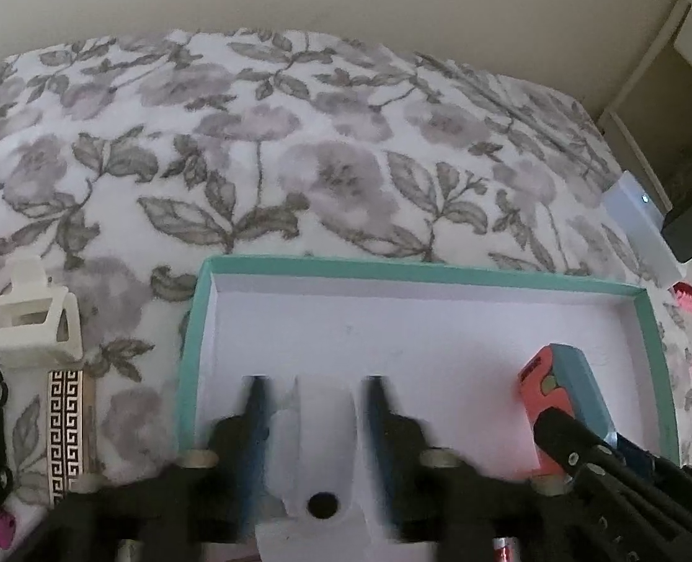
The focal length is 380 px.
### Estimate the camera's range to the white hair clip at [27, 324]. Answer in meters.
0.135 m or so.

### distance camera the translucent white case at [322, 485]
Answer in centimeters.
I'd say 10.7 cm.

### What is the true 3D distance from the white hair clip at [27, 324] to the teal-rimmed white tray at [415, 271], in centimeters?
About 19.2 cm.

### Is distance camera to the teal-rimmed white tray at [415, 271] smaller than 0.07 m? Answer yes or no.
no

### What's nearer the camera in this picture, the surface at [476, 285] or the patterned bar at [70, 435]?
The patterned bar at [70, 435], it seems.

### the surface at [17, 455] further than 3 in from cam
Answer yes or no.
yes

